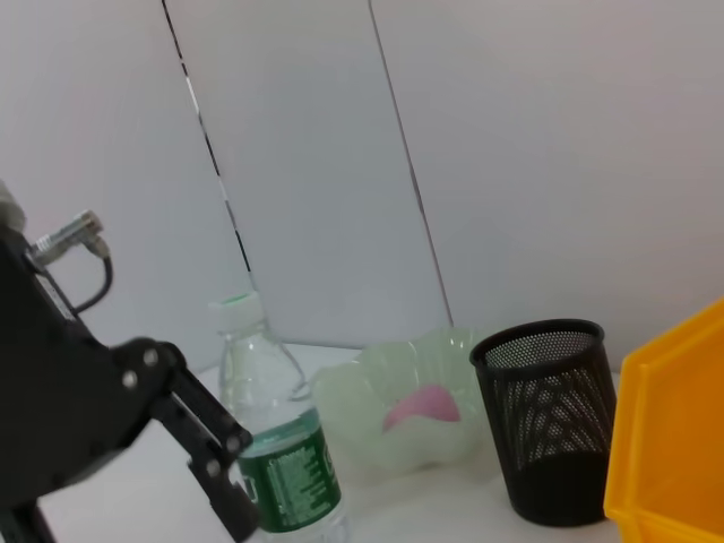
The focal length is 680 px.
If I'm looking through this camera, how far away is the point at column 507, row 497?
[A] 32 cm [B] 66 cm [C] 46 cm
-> C
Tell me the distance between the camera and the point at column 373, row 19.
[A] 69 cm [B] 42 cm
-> A
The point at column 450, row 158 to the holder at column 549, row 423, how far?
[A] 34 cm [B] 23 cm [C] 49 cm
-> A
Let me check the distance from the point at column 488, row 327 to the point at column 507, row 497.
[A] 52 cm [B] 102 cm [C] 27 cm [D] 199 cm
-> C
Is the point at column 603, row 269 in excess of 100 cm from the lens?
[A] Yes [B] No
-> B
